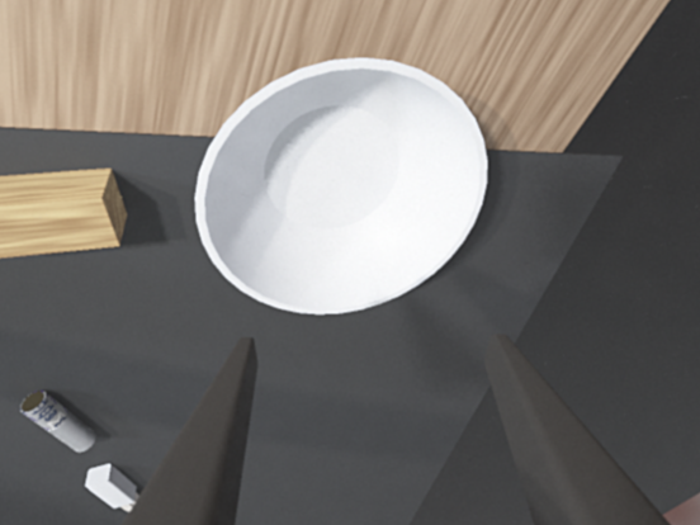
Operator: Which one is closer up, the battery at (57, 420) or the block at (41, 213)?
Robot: The block
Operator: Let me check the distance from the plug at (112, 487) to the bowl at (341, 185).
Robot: 27.6 cm
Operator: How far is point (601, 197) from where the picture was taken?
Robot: 134.1 cm
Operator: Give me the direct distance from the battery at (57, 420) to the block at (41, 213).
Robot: 15.3 cm
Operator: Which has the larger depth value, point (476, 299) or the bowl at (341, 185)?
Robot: Point (476, 299)
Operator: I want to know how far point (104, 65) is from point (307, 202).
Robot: 9.4 cm
